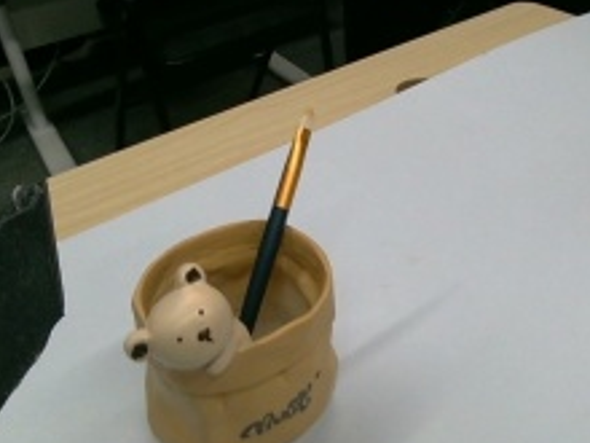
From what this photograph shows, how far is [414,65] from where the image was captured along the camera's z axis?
55.6 cm

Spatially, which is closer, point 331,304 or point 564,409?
point 331,304

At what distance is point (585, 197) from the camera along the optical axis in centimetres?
36.9

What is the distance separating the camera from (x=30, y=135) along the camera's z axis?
1.63 meters

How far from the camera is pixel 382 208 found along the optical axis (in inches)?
14.65

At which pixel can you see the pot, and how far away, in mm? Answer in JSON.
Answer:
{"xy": [240, 401], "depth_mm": 216}

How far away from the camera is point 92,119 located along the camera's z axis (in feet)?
5.70

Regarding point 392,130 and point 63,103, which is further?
point 63,103

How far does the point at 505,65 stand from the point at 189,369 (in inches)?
16.58

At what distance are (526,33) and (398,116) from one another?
25.1 centimetres

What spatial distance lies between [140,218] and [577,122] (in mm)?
326

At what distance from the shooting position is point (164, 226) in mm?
369

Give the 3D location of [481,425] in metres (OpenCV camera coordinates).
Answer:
(0.083, 0.090, 0.259)

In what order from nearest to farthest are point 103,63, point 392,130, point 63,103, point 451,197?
point 451,197, point 392,130, point 63,103, point 103,63

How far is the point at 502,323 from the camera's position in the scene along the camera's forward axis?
300mm

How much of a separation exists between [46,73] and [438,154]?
177.5cm

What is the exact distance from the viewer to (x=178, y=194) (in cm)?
39.3

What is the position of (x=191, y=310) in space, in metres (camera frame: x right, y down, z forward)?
(-0.032, 0.028, 0.185)
